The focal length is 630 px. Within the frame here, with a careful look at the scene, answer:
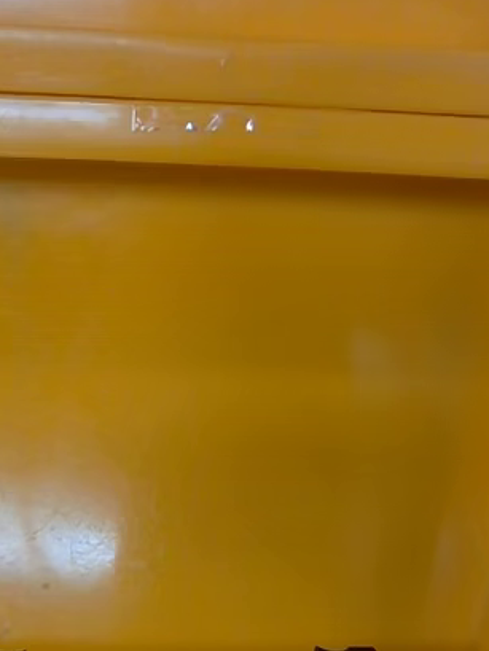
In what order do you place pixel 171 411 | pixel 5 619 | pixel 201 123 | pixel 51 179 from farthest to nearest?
pixel 5 619, pixel 171 411, pixel 51 179, pixel 201 123

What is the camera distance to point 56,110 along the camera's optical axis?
158mm

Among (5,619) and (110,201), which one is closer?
(110,201)

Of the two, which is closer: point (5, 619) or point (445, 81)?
point (445, 81)

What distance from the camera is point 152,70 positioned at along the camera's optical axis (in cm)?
15.8

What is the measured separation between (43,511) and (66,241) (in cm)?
12.0

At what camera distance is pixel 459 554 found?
0.297 m

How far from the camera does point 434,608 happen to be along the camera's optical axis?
30.6 cm

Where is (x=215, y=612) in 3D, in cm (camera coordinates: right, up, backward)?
(-1.3, -13.8, -29.1)

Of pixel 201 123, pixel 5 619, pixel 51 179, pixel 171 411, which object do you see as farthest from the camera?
pixel 5 619

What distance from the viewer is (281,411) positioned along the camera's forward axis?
10.32 inches

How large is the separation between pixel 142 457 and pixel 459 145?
0.167m

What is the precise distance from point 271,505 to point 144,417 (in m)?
0.071

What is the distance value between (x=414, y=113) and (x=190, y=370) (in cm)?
12.7

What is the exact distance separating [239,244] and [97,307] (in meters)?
0.059

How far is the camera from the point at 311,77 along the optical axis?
0.537 ft

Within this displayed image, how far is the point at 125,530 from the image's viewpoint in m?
0.270

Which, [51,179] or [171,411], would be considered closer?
[51,179]

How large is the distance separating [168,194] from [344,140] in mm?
80

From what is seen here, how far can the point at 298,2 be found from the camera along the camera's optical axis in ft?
0.714

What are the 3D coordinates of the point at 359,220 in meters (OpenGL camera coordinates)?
(0.042, 0.038, -0.242)

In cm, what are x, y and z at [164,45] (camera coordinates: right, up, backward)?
(-2.0, 6.8, -15.7)

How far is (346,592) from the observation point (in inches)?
11.67
